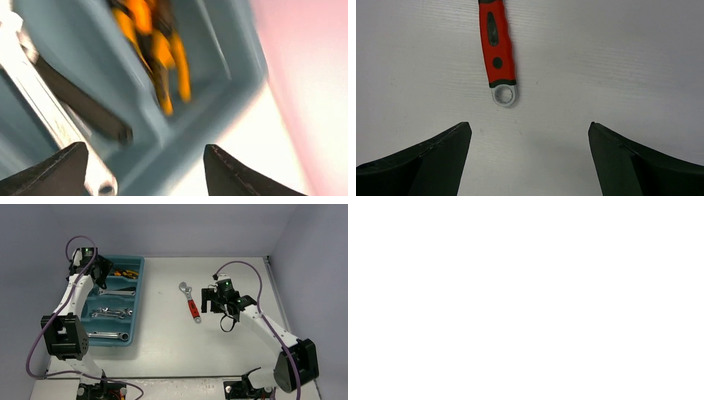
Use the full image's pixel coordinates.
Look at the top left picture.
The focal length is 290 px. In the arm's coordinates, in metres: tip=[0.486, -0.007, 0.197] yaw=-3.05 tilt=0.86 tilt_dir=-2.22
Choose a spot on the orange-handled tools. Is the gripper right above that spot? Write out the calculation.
Orange-handled tools: pixel (145, 29)
Going straight down, the gripper lands at: (53, 99)
Offset right in the picture ≈ 0.098 m
Offset up in the picture ≈ 0.058 m
Picture right, in the arm's axes = (cos(yaw), sin(yaw)) = (cos(-3.05), sin(-3.05)) = (-0.996, -0.091)
Picture up, in the arm's axes = (-sin(yaw), cos(yaw)) = (0.091, -0.996)
Move = offset right · picture right + offset up · picture up = 0.098 · (-0.996, -0.091) + 0.058 · (0.091, -0.996) = (-0.092, -0.067) m
New position = tip + move = (0.486, -0.007) + (-0.092, -0.067) = (0.394, -0.074) m
Length of the move = √((-0.092)² + (-0.067)²) = 0.114 m
Lined up (within 0.02 m)? 0.114 ≥ 0.02, so no
